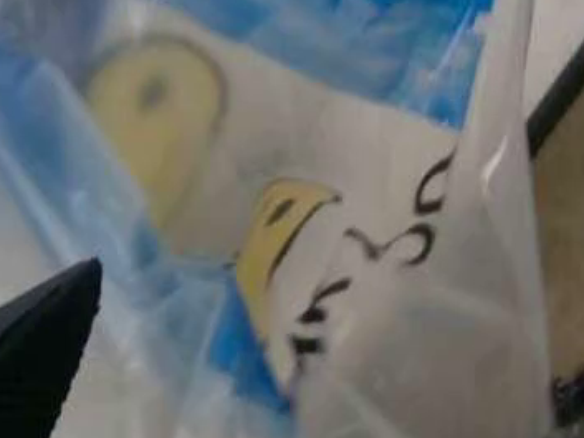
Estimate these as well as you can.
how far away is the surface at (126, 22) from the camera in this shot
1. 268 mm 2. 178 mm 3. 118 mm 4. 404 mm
1
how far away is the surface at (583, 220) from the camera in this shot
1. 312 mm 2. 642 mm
2
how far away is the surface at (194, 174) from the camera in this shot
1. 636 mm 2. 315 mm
2
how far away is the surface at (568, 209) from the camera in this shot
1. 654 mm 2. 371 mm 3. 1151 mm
1
